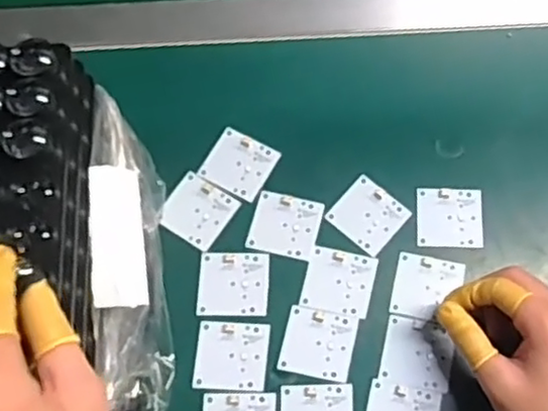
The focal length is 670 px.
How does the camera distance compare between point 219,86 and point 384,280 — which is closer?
point 384,280

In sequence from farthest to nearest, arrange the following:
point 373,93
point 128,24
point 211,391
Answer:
point 128,24
point 373,93
point 211,391

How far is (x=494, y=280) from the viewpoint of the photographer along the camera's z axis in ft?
1.328

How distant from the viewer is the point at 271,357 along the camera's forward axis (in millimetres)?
457

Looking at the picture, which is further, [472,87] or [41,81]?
[472,87]

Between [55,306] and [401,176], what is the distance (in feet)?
0.854

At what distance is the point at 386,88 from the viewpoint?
1.674 feet

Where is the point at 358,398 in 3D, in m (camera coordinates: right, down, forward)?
(0.057, 0.127, 0.441)

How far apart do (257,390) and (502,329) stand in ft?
0.542

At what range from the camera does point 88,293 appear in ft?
1.269

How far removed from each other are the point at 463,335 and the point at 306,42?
250 mm

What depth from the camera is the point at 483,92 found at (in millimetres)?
493

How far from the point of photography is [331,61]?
1.683 ft

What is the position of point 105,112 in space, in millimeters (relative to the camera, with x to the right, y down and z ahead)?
(-102, -58, 433)

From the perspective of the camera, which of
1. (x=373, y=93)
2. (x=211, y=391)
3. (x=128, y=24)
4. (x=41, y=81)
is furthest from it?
(x=128, y=24)

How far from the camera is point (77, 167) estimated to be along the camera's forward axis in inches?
15.54

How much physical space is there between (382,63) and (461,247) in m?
0.156

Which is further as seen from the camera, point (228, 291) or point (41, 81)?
point (228, 291)

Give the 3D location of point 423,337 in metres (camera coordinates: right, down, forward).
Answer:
(0.102, 0.090, 0.447)

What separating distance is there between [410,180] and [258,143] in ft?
0.384

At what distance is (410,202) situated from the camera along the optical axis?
48.2 cm

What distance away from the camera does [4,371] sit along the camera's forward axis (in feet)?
0.906

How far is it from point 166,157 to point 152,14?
129mm
